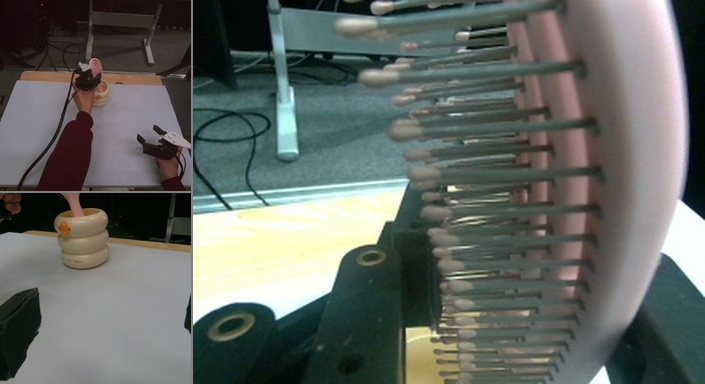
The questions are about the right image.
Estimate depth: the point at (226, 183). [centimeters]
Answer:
111.9 centimeters
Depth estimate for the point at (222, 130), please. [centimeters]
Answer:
130.3 centimeters
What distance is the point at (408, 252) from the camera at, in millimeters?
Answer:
82 millimeters
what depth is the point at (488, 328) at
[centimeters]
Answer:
7.6 centimeters
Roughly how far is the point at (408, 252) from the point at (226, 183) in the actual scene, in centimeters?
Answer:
125.5 centimeters
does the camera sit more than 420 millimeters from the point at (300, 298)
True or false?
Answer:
false
